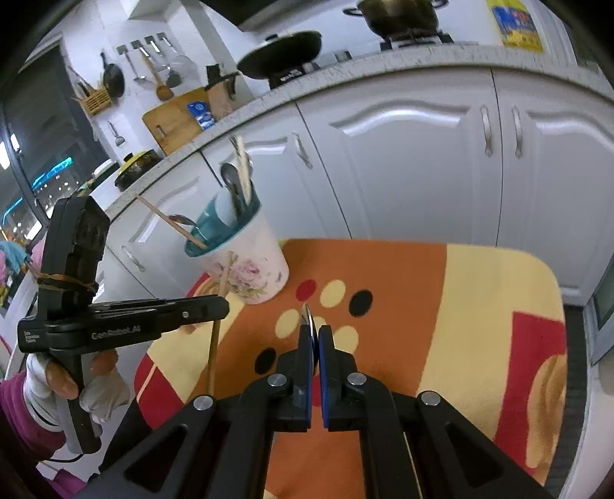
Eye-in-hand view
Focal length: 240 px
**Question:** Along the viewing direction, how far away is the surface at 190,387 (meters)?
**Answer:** ~0.268 m

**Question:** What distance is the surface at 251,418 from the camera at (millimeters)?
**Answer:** ~61 mm

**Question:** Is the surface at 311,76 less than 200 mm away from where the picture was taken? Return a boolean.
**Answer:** false

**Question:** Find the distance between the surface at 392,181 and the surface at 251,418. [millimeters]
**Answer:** ~572 mm

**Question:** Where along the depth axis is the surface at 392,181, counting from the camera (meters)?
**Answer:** ~0.517 m

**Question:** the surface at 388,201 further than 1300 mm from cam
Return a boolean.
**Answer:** false

